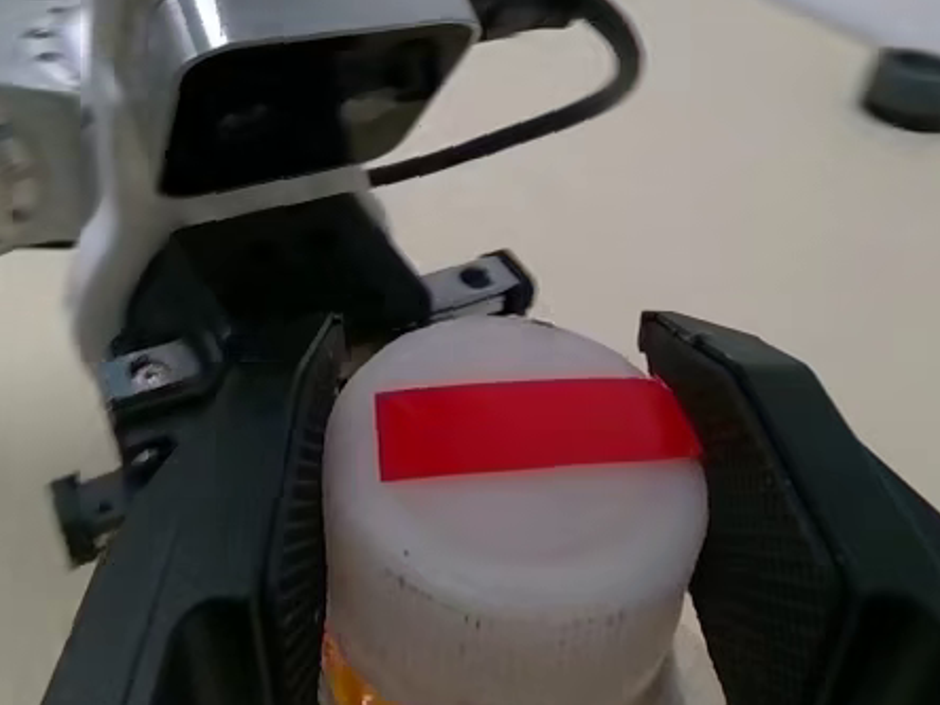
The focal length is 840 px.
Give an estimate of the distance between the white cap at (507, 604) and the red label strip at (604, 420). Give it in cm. 2.0 cm
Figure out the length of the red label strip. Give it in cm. 3.0 cm
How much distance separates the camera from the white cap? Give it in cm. 7.0 cm
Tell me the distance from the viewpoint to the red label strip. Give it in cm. 8.1 cm
